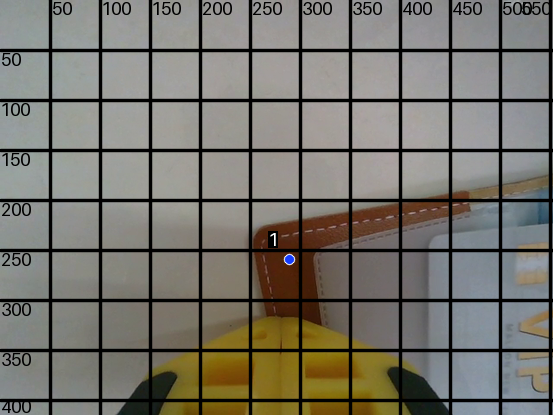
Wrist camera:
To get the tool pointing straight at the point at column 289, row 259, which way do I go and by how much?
Right 0.2 centimeters, then up 2.1 centimeters

